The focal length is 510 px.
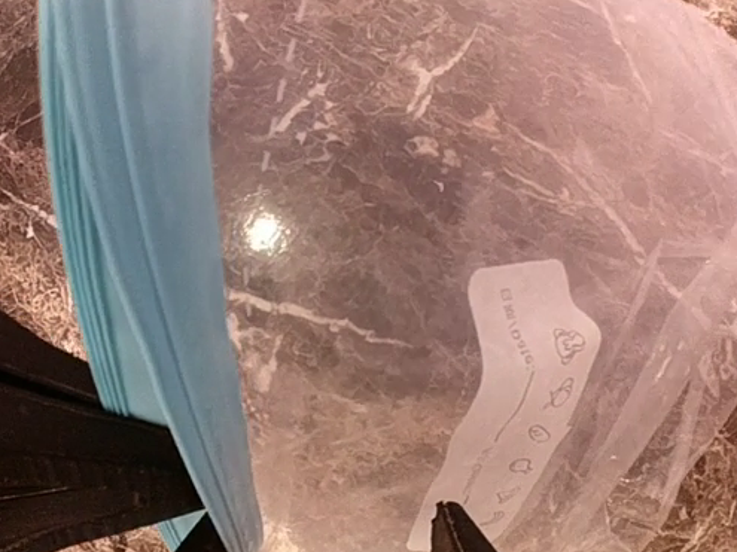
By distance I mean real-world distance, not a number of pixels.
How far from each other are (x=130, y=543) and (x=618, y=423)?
0.250 metres

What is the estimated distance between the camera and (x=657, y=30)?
0.250 m

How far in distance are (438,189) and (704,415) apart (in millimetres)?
175

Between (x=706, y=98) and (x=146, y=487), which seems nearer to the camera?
(x=146, y=487)

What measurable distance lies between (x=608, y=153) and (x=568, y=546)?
0.630 feet

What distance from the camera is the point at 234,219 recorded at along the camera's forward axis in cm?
25.1

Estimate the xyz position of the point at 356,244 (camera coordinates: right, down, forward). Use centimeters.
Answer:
(-0.6, -1.5, 24.2)

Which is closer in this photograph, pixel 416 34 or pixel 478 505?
pixel 478 505

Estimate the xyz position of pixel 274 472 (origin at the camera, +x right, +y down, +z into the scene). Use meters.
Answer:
(-0.043, 0.092, 0.223)

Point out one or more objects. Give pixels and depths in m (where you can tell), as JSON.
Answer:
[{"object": "zipper", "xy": [142, 209]}, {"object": "bag", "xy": [468, 209], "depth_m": 0.240}]

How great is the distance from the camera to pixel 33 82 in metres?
0.293

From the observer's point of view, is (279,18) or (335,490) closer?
(335,490)

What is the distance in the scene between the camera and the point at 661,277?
0.223m

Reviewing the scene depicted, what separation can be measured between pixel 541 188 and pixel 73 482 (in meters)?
0.230

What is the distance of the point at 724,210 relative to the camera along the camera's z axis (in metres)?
0.225

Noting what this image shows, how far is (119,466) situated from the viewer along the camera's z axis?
6.5 centimetres

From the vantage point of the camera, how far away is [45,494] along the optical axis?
0.232ft

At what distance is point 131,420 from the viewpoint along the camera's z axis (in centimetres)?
6.9
